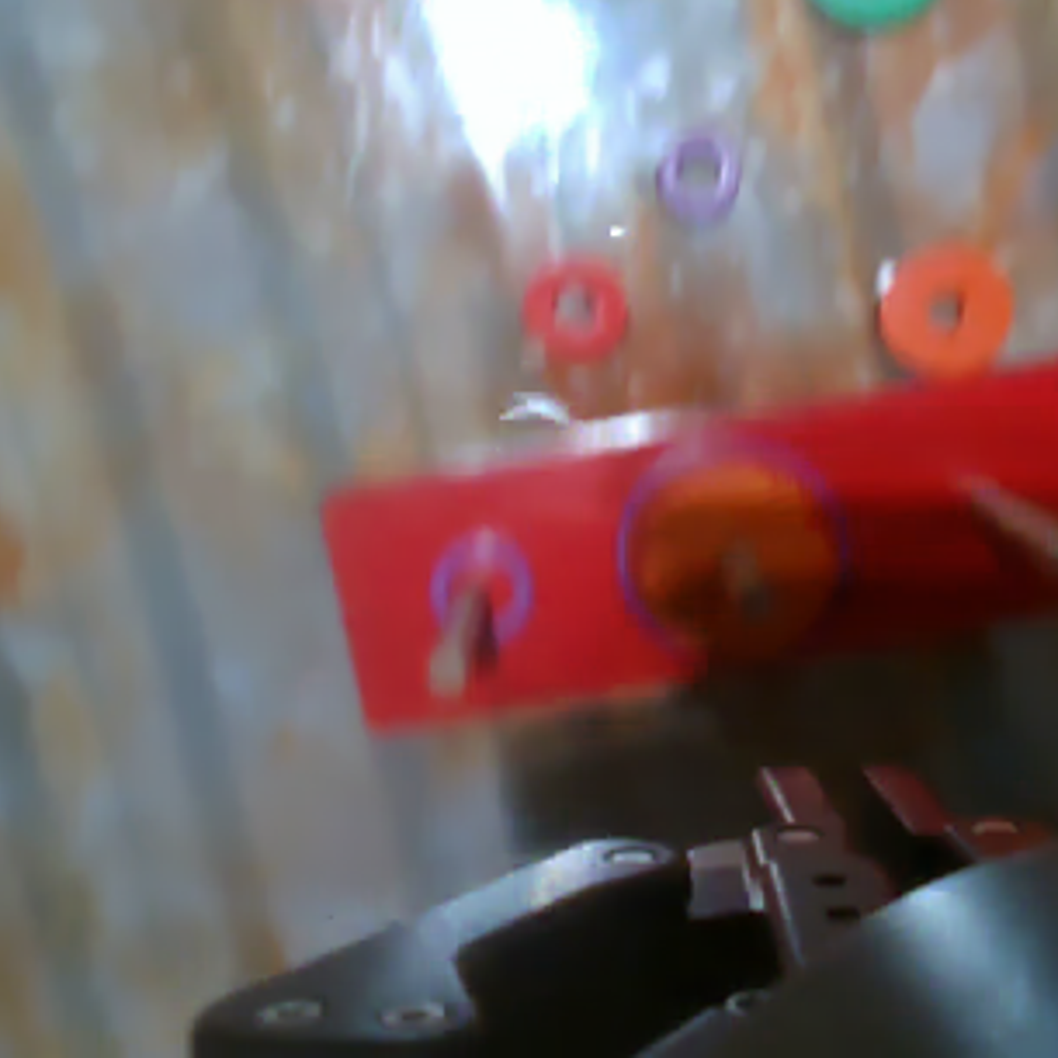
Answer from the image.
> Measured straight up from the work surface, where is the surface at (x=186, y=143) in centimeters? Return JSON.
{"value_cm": 0.0}
